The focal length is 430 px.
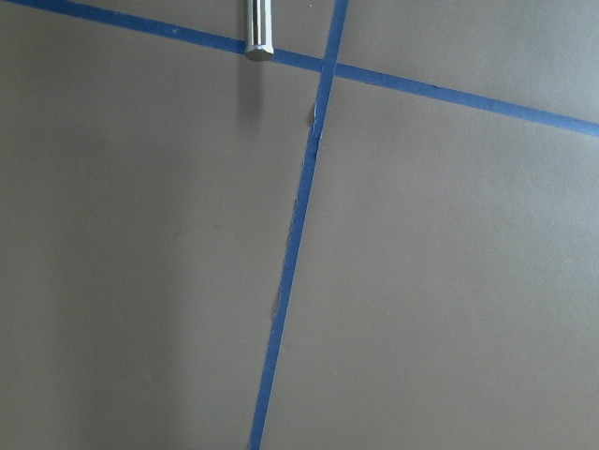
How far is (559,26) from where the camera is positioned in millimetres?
360

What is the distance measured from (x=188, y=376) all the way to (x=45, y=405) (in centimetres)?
11.3

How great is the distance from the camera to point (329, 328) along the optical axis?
0.363 meters

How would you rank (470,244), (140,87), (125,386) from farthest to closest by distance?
(470,244), (125,386), (140,87)

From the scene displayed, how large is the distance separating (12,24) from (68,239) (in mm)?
160

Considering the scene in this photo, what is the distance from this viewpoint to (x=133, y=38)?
32.1 centimetres

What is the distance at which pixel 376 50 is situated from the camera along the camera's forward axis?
343 millimetres

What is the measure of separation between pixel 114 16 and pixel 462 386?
414 millimetres

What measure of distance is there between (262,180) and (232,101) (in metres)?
0.064

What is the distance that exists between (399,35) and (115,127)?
232mm

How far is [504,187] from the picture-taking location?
0.369m

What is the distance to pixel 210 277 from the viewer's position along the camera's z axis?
0.347 m

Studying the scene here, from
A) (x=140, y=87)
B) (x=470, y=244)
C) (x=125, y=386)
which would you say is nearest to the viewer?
(x=140, y=87)

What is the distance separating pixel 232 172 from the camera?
34.0 cm

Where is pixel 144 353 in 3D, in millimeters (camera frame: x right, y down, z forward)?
(-125, 104, 347)

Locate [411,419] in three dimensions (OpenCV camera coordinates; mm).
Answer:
(98, 173, 381)

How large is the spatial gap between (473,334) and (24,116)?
0.400 metres

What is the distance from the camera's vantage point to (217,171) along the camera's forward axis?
33.8 centimetres

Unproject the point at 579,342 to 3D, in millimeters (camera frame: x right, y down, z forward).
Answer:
(255, 109, 394)

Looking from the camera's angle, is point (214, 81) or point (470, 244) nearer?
point (214, 81)

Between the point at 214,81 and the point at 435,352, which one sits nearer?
the point at 214,81

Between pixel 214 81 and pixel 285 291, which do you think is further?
pixel 285 291

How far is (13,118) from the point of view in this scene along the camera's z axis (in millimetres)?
316
